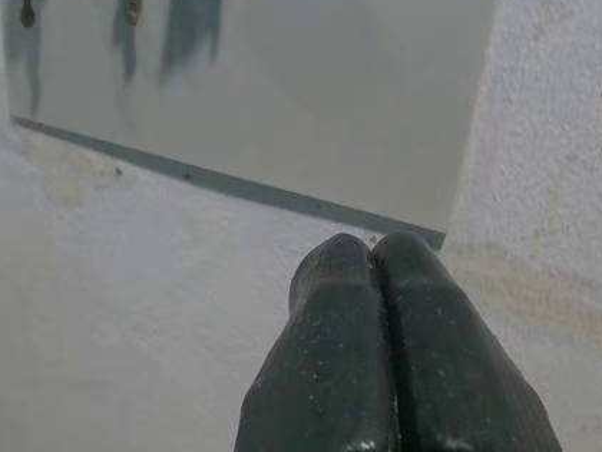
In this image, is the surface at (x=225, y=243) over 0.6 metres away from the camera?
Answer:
nope
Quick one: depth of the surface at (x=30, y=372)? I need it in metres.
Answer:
About 0.468 metres.
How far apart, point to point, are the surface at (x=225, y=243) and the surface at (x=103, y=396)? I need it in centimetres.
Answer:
About 18.7 centimetres, straight-line.
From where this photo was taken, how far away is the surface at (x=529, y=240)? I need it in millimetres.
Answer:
Close to 253 millimetres.
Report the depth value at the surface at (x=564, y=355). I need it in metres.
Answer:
Estimated at 0.263 metres.
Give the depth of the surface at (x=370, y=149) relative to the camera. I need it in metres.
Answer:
About 0.270 metres.
